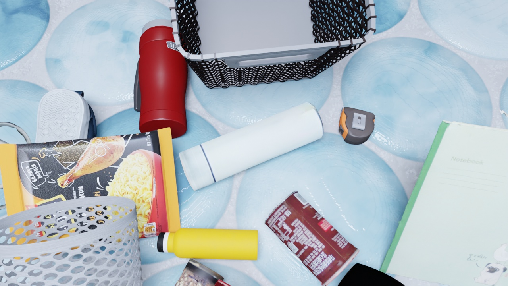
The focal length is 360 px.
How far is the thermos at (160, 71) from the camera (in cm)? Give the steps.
Edges: (162, 19), (160, 128)
Real size parallel to the image plane ≈ 19.1 cm
Size in the image = sqrt((162 - 160)^2 + (128 - 19)^2) = 109 px
Depth = focal length * real size / size in the image = 360 * 19.1 / 109 = 63.1 cm
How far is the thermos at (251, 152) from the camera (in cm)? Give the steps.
Edges: (184, 173), (320, 118)
Real size parallel to the image plane ≈ 23.6 cm
Size in the image = sqrt((320 - 184)^2 + (173 - 118)^2) = 147 px
Depth = focal length * real size / size in the image = 360 * 23.6 / 147 = 57.8 cm
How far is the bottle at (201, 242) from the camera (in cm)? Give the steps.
Edges: (157, 242), (257, 244)
Real size parallel to the image plane ≈ 14.7 cm
Size in the image = sqrt((257 - 157)^2 + (244 - 242)^2) = 100 px
Depth = focal length * real size / size in the image = 360 * 14.7 / 100 = 52.9 cm
